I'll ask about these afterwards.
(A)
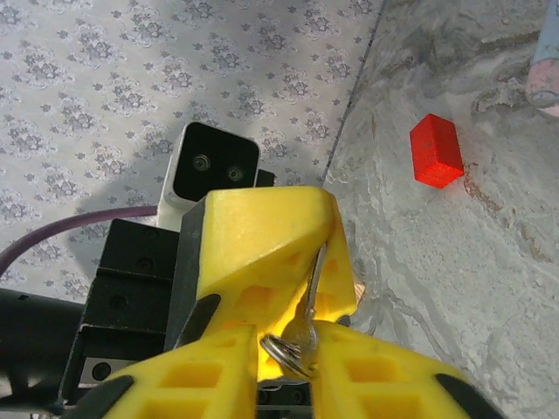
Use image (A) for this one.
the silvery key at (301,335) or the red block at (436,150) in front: silvery key
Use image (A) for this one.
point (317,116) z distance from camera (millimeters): 627
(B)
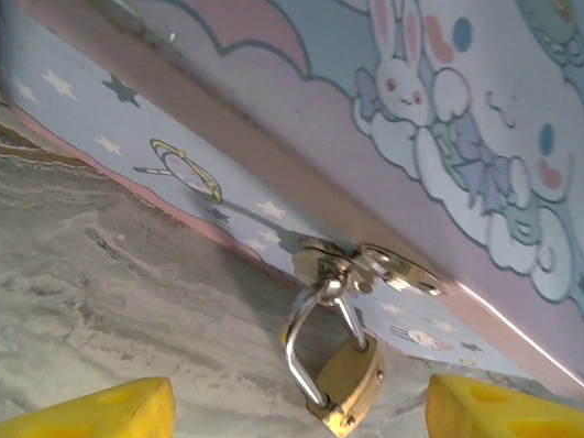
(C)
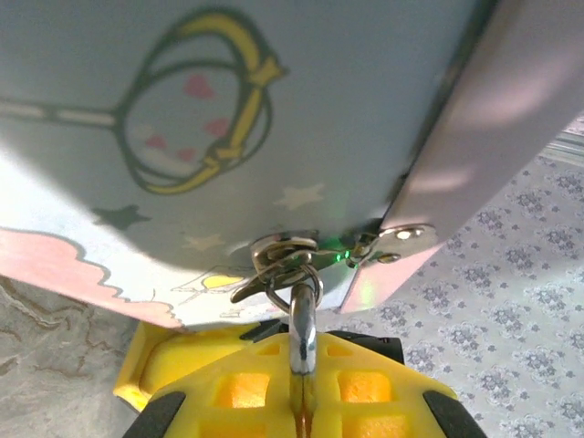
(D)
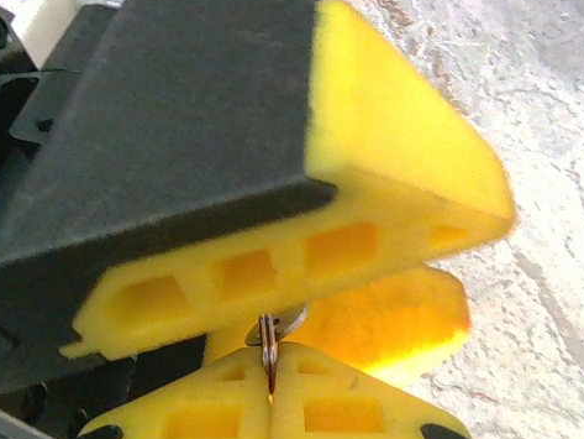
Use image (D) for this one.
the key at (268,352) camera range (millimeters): 84
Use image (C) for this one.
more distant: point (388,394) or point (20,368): point (20,368)
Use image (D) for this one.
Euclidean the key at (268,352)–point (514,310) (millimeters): 114
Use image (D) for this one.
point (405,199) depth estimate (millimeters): 55
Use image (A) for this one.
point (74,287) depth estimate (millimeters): 604
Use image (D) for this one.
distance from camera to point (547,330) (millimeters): 160
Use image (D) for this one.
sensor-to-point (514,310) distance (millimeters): 167
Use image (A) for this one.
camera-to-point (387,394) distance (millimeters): 59
